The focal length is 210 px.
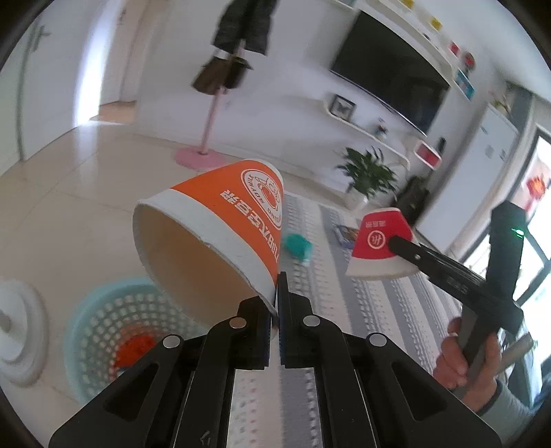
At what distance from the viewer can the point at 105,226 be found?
66.2cm

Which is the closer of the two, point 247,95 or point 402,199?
point 247,95

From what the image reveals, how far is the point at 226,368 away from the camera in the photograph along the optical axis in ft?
0.17

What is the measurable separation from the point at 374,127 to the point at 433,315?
5.226 ft

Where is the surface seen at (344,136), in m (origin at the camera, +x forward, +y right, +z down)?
(1.539, 0.556, -0.742)

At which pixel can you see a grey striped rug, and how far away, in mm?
(344, 293), 334 mm

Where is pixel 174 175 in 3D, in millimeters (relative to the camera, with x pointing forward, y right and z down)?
(1113, -589, -304)

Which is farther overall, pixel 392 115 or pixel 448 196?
pixel 448 196

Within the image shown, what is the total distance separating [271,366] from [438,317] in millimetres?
444

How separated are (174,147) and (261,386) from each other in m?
1.63

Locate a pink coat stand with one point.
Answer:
[203, 152]

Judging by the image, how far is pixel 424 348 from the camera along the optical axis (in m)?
0.29

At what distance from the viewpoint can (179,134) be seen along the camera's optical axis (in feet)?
4.71

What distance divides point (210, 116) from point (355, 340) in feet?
4.63

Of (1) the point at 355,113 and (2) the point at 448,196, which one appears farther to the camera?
(2) the point at 448,196

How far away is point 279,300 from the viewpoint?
0.298ft

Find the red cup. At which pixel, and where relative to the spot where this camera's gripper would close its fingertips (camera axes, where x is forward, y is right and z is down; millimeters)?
(379, 245), offset (79, 112, -16)

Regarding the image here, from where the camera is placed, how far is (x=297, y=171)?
1727 mm

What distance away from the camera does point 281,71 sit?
1210mm

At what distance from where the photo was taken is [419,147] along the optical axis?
147.1cm

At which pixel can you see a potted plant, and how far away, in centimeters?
(365, 176), 142.3 centimeters

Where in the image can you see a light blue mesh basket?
(107, 331)
